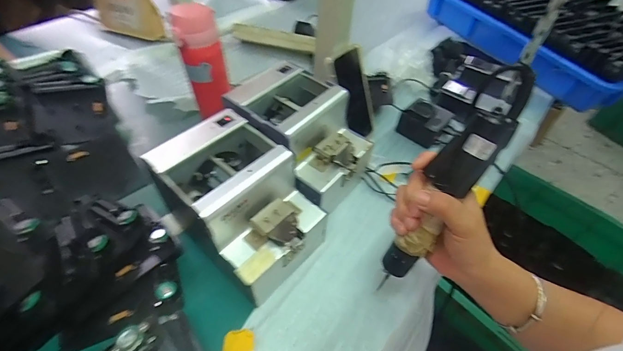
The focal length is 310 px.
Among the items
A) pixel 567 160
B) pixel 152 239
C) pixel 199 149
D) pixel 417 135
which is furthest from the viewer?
pixel 567 160

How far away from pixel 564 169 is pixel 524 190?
36.53 inches

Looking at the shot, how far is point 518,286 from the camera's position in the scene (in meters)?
0.32

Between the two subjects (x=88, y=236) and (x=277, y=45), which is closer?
(x=88, y=236)

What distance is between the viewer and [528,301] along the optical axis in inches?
12.66

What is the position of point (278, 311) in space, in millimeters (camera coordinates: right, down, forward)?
(-40, 167, 381)

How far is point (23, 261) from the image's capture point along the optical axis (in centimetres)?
34.8

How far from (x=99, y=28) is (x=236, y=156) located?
0.67 metres

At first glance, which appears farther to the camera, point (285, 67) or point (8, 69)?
point (8, 69)

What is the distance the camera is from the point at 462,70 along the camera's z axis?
2.251 feet

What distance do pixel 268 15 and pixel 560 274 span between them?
109.2 cm

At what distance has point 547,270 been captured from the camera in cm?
82.9

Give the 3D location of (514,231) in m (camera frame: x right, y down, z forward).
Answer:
(0.574, 0.159, 0.882)

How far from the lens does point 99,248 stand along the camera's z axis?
371 mm

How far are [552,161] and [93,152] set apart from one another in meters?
1.88

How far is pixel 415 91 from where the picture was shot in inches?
26.57

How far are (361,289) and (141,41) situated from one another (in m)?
0.78

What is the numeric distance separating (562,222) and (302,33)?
867 millimetres

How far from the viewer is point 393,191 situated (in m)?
0.50

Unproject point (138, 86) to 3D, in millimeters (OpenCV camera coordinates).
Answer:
(-367, -188, 660)

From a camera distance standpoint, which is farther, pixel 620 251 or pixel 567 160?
pixel 567 160

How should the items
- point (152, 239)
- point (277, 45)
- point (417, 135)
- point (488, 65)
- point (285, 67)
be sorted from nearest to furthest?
point (152, 239) < point (285, 67) < point (417, 135) < point (488, 65) < point (277, 45)

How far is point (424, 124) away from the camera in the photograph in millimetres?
548
